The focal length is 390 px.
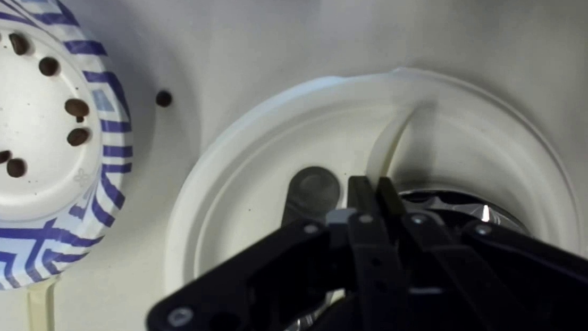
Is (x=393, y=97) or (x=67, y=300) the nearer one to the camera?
(x=393, y=97)

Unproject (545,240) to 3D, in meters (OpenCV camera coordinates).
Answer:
(0.134, 0.040, 0.208)

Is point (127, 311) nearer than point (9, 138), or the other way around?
point (9, 138)

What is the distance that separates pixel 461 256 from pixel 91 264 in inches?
7.93

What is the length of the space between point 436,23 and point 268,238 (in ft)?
0.465

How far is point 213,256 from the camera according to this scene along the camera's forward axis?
21.3 cm

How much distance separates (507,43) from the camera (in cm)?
19.4

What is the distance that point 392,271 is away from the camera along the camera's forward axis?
0.094m

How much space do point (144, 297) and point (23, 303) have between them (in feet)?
0.226

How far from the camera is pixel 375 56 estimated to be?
0.195 meters

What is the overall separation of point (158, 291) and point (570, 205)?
0.753 ft

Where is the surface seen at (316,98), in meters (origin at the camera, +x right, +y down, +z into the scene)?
(0.010, -0.031, 0.179)

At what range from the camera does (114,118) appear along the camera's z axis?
16.4 cm

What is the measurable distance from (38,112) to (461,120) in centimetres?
21.0

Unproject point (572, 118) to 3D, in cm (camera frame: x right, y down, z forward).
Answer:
(14.8, -2.5, 20.5)

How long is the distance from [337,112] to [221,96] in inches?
2.36

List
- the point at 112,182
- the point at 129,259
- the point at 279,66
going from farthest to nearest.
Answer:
the point at 129,259, the point at 279,66, the point at 112,182

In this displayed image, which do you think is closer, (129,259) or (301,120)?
(301,120)

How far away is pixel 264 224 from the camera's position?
21.2cm

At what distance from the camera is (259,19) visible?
7.48 inches

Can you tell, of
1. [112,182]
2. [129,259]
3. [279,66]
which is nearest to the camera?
[112,182]

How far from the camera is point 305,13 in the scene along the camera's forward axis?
0.189 metres

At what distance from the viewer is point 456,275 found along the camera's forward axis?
0.303ft
